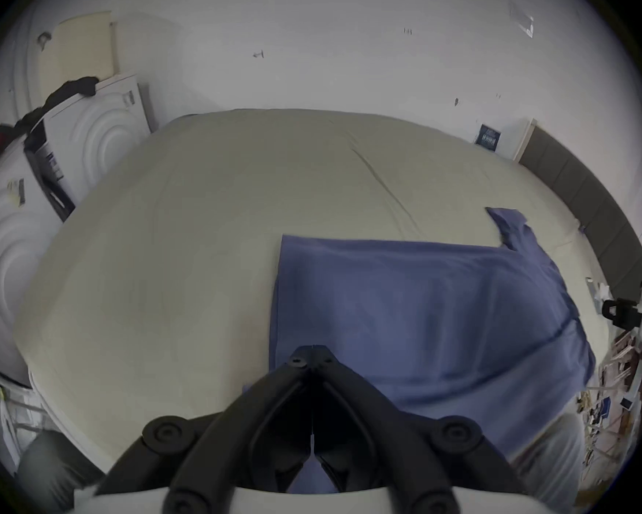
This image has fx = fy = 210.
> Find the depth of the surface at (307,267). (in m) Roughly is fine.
Approx. 0.23 m
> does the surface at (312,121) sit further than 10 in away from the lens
Yep
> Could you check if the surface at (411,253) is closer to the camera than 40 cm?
Yep
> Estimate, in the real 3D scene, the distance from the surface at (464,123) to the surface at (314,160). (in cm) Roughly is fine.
Approx. 100 cm
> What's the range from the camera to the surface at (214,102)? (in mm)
Approx. 752 mm
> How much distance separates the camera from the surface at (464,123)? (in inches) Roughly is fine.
Approx. 31 in
